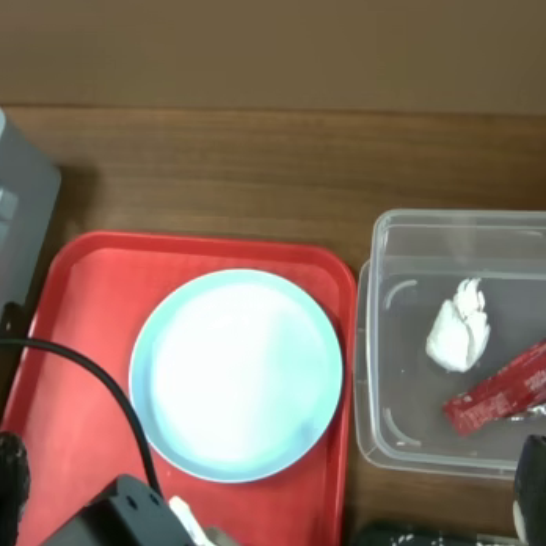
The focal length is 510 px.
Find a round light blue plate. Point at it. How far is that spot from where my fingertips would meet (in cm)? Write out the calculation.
Where the fingertips would meet: at (270, 458), depth ≈ 9.5 cm
Round light blue plate: at (237, 372), depth ≈ 45.6 cm
Forward = object depth - fingertip depth = 45.6 - 9.5 = 36.1 cm
Right of the fingertips ≈ -3.0 cm
Down from the fingertips ≈ 5.6 cm
Straight-line distance = sqrt(forward^2 + right^2 + down^2) = sqrt(36.1^2 + (-3.0)^2 + 5.6^2) = 36.7 cm
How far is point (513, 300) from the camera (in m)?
0.458
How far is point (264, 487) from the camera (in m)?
0.417
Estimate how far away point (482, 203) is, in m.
0.504
